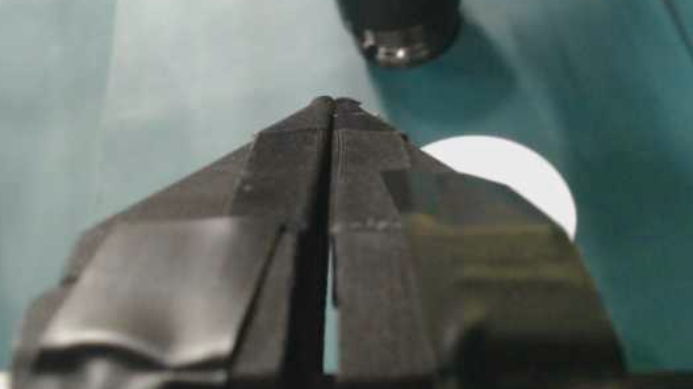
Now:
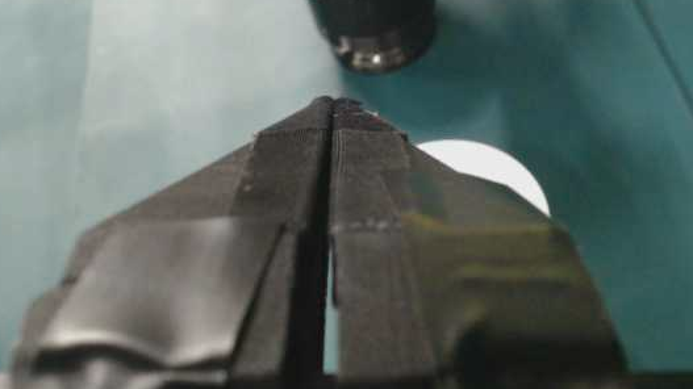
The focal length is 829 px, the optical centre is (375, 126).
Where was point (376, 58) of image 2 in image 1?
[400, 52]
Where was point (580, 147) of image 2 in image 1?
[605, 146]
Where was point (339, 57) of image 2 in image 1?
[364, 51]
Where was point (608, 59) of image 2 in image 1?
[634, 58]
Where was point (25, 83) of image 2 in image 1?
[49, 71]
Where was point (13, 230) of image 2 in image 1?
[36, 217]
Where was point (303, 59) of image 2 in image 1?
[326, 52]
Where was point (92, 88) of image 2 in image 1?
[116, 77]
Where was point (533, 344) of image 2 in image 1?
on the gripper
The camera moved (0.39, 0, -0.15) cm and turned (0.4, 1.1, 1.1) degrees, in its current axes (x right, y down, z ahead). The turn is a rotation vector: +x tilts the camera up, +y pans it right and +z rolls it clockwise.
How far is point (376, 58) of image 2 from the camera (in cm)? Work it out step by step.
Same point in image 1: (400, 52)
Lens distortion: small
Corrected for the turn = (400, 52) rotated by (-0.4, -1.1, -1.1) degrees = (383, 58)
Disparity in x = 383 - 376 = 7 px, too small to triangulate
Depth by eye ≈ 46.3 cm
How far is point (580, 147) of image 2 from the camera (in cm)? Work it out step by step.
Same point in image 1: (605, 146)
Lens distortion: small
Corrected for the turn = (605, 146) rotated by (-0.4, -1.1, -1.1) degrees = (588, 147)
Disparity in x = 588 - 580 = 8 px, too small to triangulate
Depth by eye ≈ 41.1 cm
